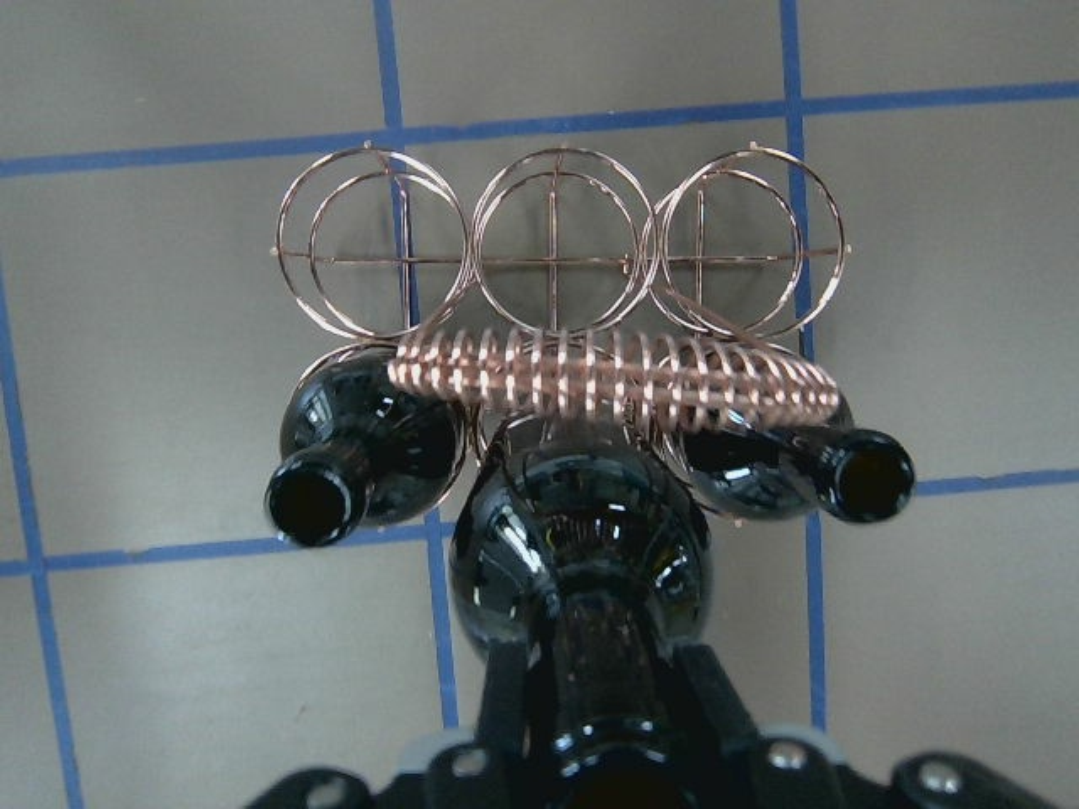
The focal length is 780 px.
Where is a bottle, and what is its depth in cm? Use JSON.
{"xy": [373, 454], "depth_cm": 25.2}
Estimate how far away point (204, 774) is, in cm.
49.3
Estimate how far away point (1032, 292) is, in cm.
47.2
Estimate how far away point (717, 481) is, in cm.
31.9
